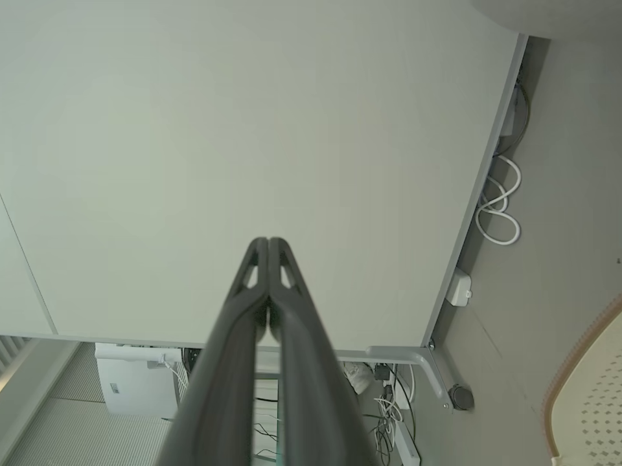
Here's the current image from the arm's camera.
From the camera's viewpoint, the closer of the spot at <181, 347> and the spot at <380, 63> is the spot at <380, 63>.
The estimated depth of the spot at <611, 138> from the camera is 53 centimetres.
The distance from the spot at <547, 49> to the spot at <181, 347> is 118 centimetres.
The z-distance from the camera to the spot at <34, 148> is 62 centimetres.
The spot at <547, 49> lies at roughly 65 centimetres from the camera.
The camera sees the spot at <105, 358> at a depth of 104 centimetres.
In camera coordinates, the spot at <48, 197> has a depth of 68 centimetres.
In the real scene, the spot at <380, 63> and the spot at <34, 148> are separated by 76 centimetres, point to point.
